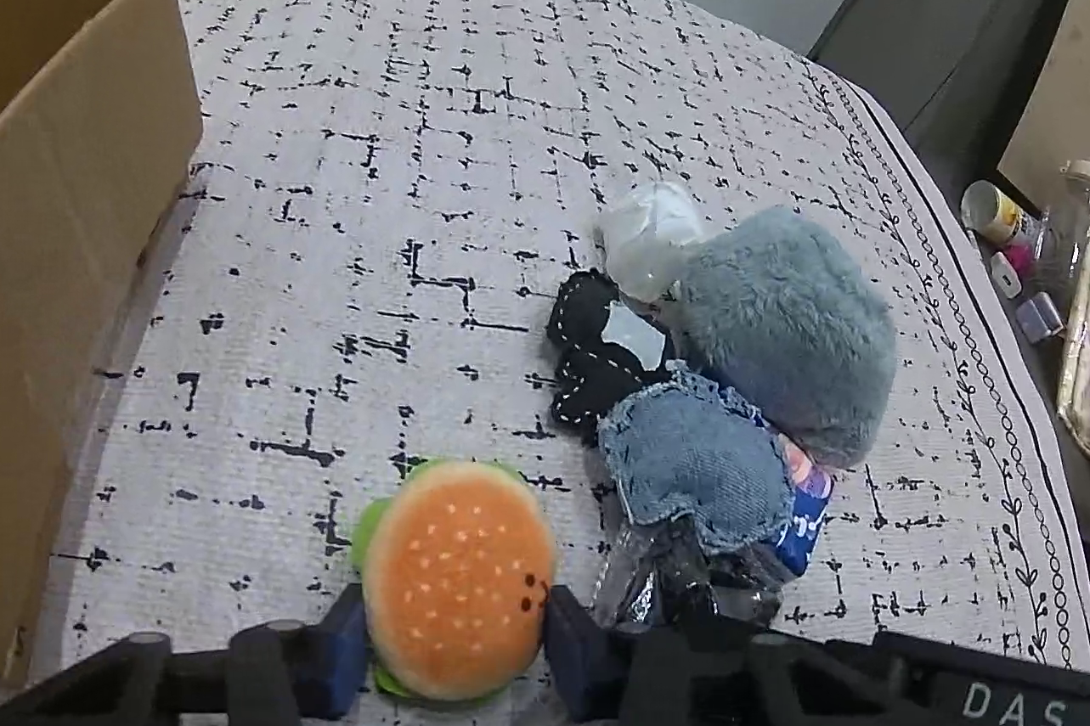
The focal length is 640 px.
camera range to the grey fluffy plush at (777, 312) = 7.3 inches
the round burger plush at (457, 554) real width = 1.7 inches
